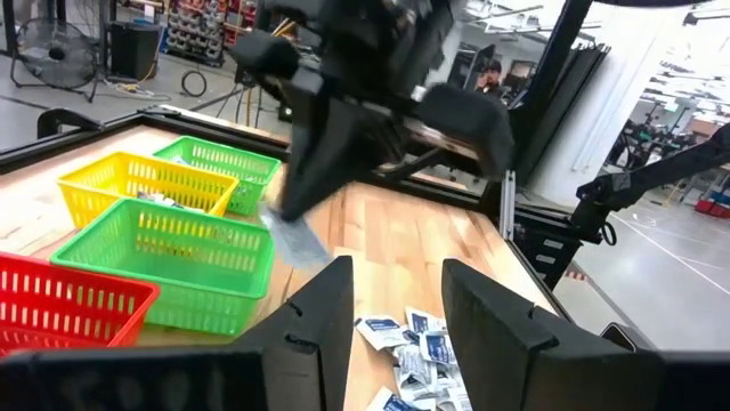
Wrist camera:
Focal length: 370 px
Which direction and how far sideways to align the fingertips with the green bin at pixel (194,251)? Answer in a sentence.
Measured sideways from the fingers, the position of the green bin at pixel (194,251) is 0.196 m to the left.
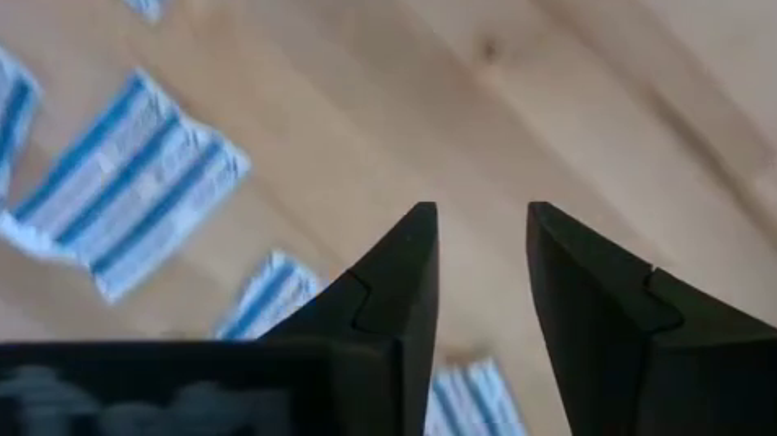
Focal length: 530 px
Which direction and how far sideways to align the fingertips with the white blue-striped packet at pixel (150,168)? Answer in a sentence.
Measured sideways from the fingers, the position of the white blue-striped packet at pixel (150,168) is 0.123 m to the left.
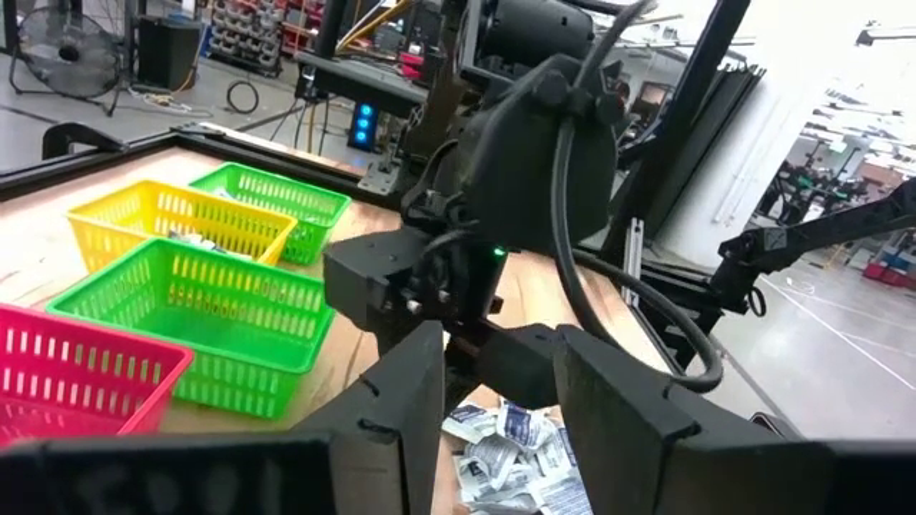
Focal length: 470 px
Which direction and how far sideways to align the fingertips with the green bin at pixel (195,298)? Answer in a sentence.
Measured sideways from the fingers, the position of the green bin at pixel (195,298) is 0.233 m to the left.
